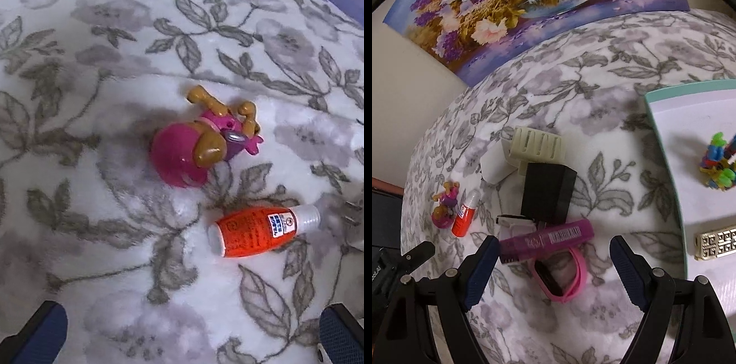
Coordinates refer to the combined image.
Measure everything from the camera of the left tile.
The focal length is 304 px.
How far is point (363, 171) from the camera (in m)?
0.226
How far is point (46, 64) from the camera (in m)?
0.183
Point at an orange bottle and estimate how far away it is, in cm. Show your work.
Pixel: (255, 233)
Edges: (259, 207), (269, 249)
Size in pixels = sqrt((269 - 259)**2 + (249 - 207)**2) = 43 px
True size ~ 2.5 cm
Depth = focal length * true size / size in pixels = 304 * 2.5 / 43 = 17.7 cm
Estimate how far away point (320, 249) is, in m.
0.199
